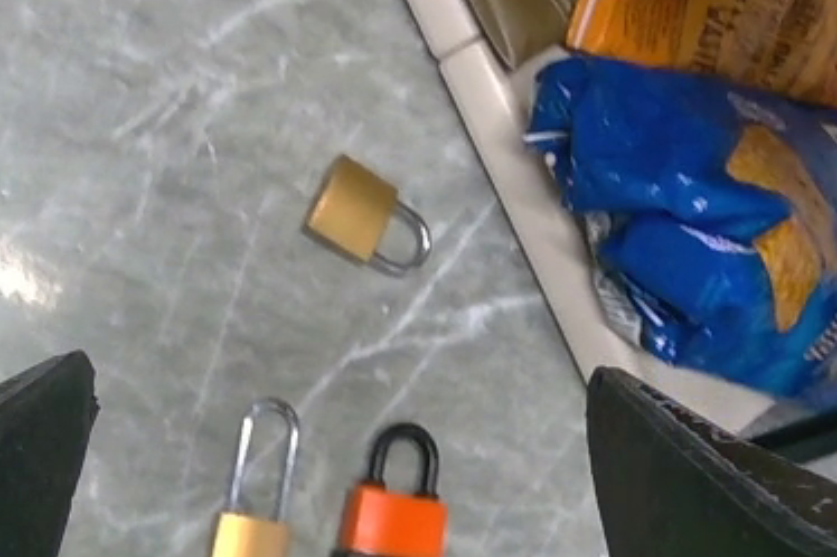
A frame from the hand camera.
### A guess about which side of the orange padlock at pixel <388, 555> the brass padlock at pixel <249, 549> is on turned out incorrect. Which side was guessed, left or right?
right

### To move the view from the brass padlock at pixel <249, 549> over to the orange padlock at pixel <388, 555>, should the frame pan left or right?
right

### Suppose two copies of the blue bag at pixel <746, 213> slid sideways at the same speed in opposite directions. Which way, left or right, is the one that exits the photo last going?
left

